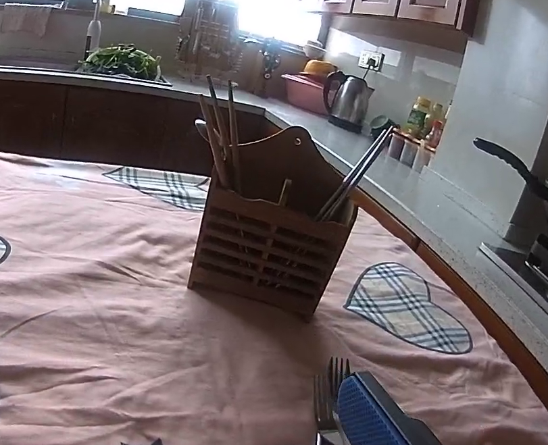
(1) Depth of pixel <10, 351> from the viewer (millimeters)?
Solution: It's 256 millimeters away.
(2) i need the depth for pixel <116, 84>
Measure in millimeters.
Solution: Around 1281 millimeters.
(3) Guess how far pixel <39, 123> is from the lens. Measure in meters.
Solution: About 1.241 meters.
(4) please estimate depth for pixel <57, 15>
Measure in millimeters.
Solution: 1513 millimeters from the camera.
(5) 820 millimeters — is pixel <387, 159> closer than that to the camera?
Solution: No.
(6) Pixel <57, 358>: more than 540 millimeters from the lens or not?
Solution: No.
